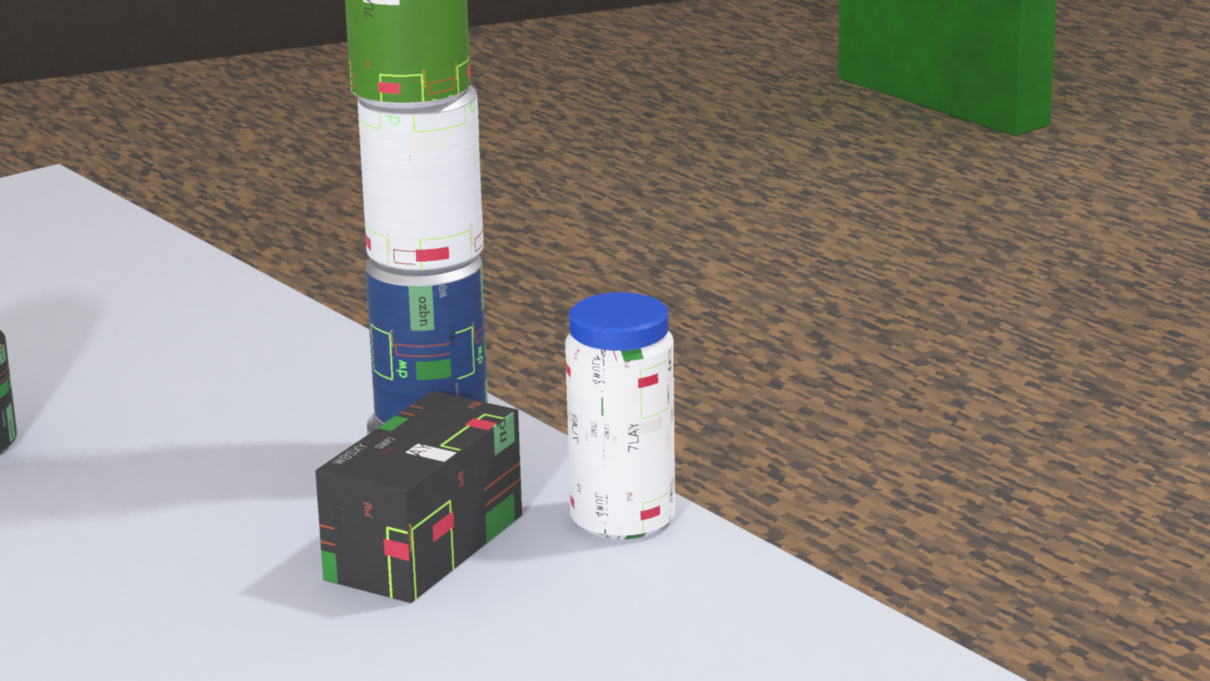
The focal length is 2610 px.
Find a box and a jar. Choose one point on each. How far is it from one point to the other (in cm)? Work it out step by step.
Box: at (419, 495), depth ≈ 152.4 cm
Jar: at (620, 415), depth ≈ 156.9 cm
Gap in the image plane ≈ 12.7 cm
Depth gap = 156.9 - 152.4 = 4.5 cm
Total distance = sqrt(gap in the image plane^2 + depth gap^2) = sqrt(12.7^2 + 4.5^2) = 13.5 cm
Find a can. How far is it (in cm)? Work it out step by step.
Location: (425, 335)
Opposite edges: (370, 341), (484, 335)
Apparent span = sqrt((484 - 370)^2 + (341 - 335)^2) = 114 px
Physical span ≈ 7.2 cm
Distance from the camera = focal length * physical span / apparent span = 2610 * 7.2 / 114 = 164.8 cm
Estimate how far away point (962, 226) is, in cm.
420.5
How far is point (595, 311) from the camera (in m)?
1.576
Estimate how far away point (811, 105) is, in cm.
480.4
